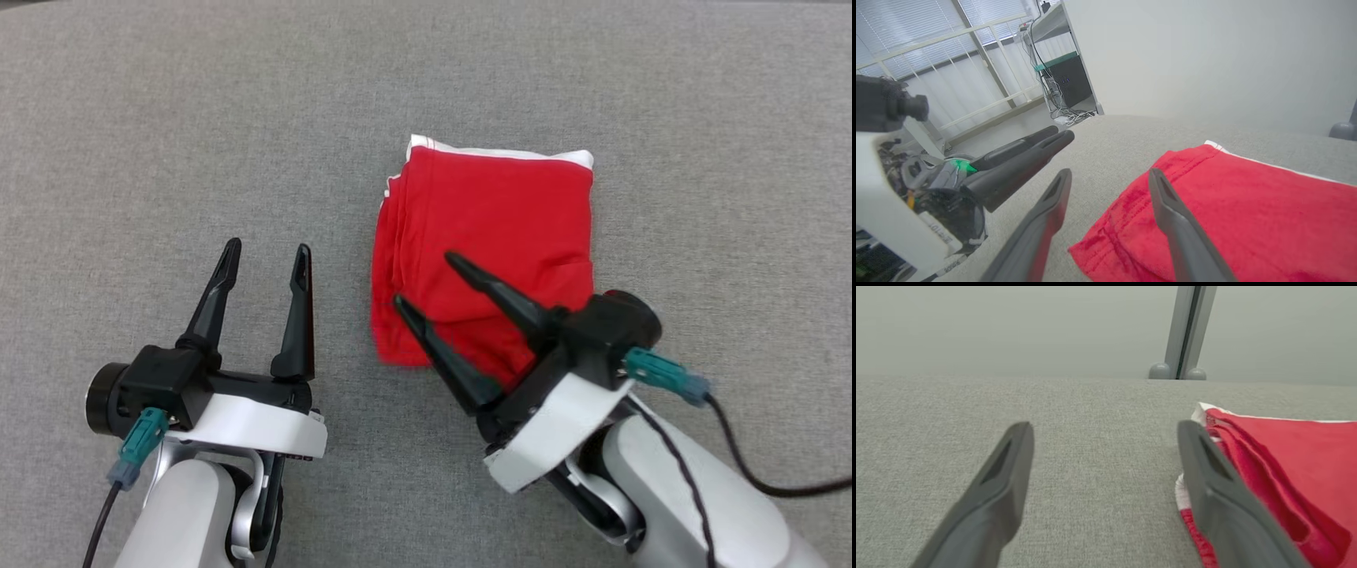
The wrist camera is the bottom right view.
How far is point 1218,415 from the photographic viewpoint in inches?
8.75

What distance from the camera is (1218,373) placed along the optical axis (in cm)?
71.0

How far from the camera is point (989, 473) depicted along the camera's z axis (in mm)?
85

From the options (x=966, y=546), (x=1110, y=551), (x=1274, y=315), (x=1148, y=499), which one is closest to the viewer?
(x=966, y=546)

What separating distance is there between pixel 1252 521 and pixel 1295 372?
29.30 inches

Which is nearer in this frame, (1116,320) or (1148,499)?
(1148,499)

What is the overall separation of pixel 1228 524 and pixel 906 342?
0.71m

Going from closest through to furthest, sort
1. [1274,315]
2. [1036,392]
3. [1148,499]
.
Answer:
[1148,499], [1036,392], [1274,315]

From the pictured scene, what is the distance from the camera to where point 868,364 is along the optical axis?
668 mm

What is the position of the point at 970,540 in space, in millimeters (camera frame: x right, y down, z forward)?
(-25, 21, 68)

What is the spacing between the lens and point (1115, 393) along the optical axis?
0.35 meters

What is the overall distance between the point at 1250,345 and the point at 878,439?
62.5cm

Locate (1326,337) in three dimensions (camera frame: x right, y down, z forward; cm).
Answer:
(41.9, -17.1, 67.2)

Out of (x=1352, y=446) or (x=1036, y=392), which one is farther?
(x=1036, y=392)

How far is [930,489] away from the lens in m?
0.22

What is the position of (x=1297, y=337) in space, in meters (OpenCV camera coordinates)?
(0.361, -0.170, 0.670)

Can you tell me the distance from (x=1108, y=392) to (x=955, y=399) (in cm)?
13.7

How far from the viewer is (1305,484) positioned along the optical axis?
0.17m

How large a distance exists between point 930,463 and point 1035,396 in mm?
115

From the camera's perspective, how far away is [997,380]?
357 mm

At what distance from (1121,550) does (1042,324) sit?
0.53 metres

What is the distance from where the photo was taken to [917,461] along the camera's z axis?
243mm

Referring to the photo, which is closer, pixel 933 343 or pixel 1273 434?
pixel 1273 434
